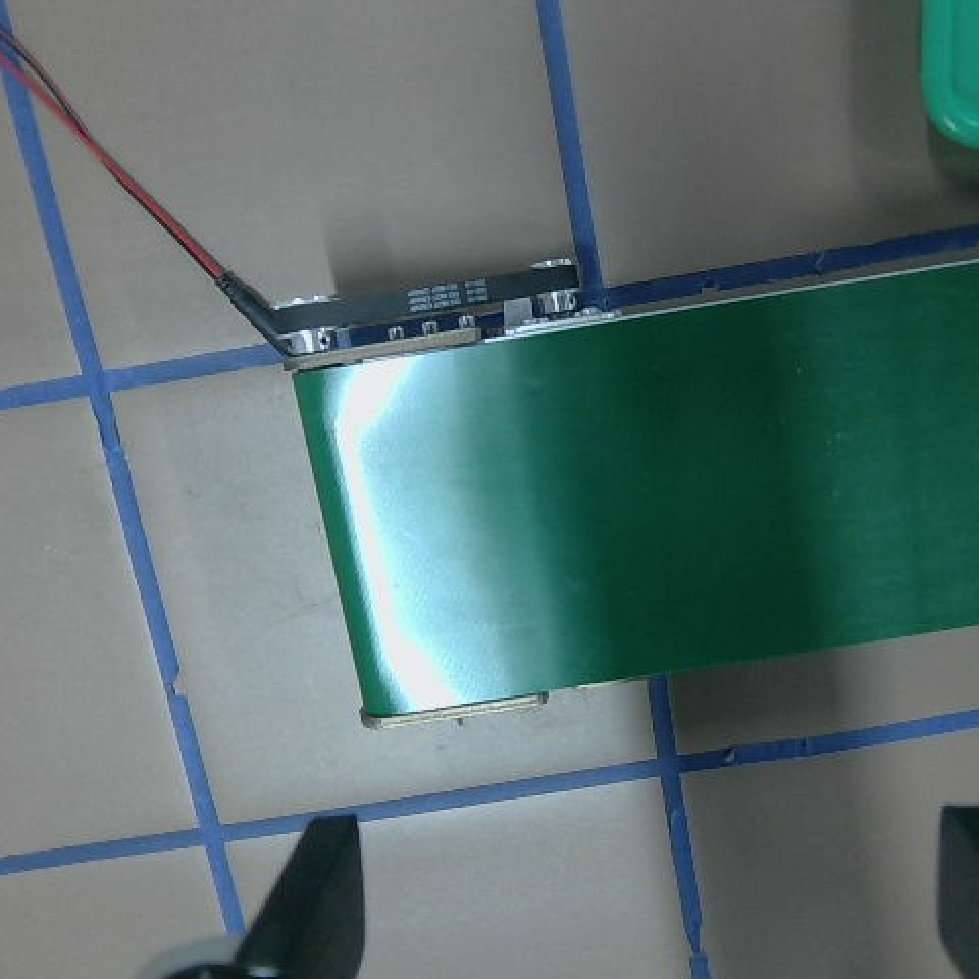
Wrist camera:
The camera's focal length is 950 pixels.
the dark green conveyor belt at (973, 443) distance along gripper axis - 23.0 cm
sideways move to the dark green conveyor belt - 14.9 cm right
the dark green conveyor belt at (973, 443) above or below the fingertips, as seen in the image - above
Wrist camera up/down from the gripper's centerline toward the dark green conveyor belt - up
